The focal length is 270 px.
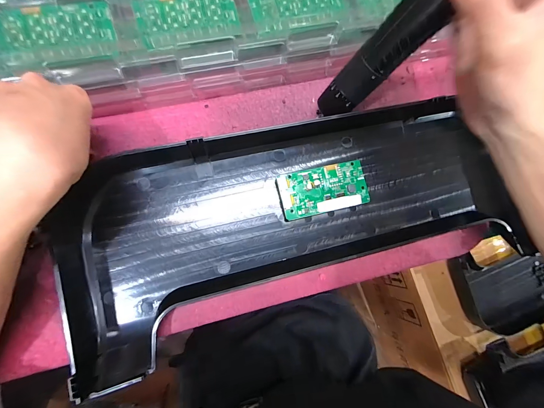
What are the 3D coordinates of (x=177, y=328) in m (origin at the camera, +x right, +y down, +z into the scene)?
(-0.091, 0.119, 0.258)

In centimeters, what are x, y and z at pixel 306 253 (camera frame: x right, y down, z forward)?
(3.6, 5.2, 28.2)

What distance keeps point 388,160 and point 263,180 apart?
14.7cm

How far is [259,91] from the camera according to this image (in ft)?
1.00

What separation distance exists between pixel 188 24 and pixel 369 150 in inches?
8.85

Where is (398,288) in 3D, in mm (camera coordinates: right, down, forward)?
(294, 197, 619)

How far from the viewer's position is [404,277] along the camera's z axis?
1.917ft

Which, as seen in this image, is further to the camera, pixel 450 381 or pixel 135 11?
pixel 450 381

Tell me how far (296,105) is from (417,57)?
0.17m

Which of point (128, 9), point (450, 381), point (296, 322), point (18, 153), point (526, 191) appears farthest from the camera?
point (450, 381)

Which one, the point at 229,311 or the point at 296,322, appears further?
the point at 296,322

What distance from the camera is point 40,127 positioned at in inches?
6.36

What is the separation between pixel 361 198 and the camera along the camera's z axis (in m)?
0.29

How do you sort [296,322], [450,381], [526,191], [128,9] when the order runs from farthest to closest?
[450,381] → [296,322] → [128,9] → [526,191]

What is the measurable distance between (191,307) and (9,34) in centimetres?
28.5

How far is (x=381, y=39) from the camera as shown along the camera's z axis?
0.21 m

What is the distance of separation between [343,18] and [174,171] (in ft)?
0.79

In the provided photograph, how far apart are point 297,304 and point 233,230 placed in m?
0.23

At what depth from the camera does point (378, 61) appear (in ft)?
0.73

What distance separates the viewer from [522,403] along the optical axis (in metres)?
0.24

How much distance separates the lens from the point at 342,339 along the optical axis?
0.41m

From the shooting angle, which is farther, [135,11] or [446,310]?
[446,310]

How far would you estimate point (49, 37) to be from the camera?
0.789 feet
